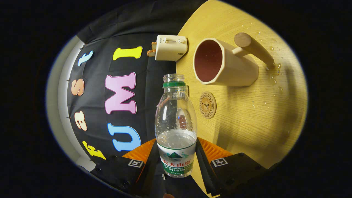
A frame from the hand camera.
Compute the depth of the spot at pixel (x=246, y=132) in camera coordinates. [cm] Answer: Looks like 13.8 cm.
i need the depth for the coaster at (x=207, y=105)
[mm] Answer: Maybe 277 mm.
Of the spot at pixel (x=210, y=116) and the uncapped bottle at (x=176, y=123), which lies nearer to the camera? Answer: The nearer one is the uncapped bottle at (x=176, y=123).
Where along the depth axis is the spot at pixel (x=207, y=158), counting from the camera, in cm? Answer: Looks like 7.8 cm.
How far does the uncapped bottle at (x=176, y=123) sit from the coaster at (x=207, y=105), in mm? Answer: My estimate is 199 mm.
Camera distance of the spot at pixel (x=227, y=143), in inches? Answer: I'd say 7.3 in.
